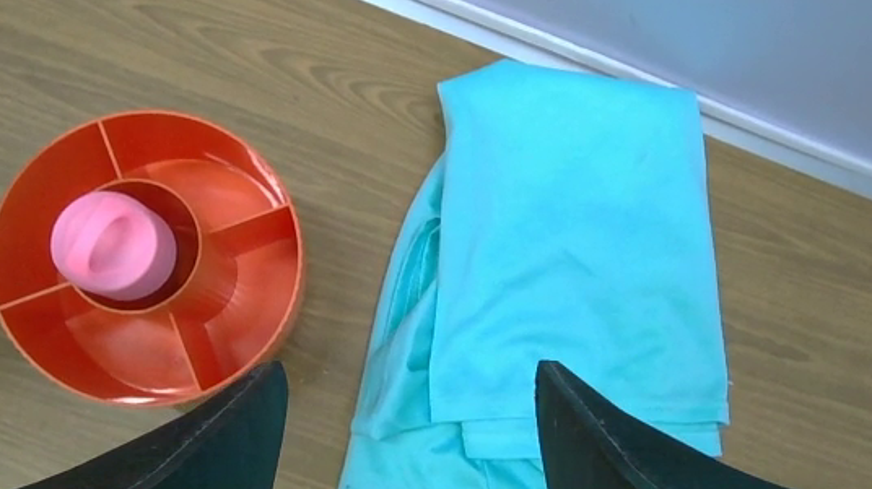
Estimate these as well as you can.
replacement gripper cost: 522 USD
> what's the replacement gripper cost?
522 USD
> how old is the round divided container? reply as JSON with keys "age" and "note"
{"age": null, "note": "can't tell the container's age from a photo"}
> Looking at the gripper, is the point at (113,244) off to its left or its right? Use a full sentence.
In the photo, the point at (113,244) is found to the left of the gripper.
> Quick one: lateral offset from the jaws to the teal cloth at (576,259)? Give it in centimetres. Use a full sentence.
Lining my fingers up with the teal cloth at (576,259) takes a sideways move of 9.9 cm to the right.
> I want to know how far the teal cloth at (576,259) is from the camera. Give it in centimetres. Use a full sentence.
Measured from the camera, the teal cloth at (576,259) is 41.1 cm away.
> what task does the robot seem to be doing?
probably folding the cloth
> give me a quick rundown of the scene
A turquoise piece of fabric lies folded on a wood-grain surface, with an orange-red round divided container to its left. A pink object sits in the container's center compartment. Two dark gripper fingers come in from the bottom edge, and there's a pale panel at the top right.
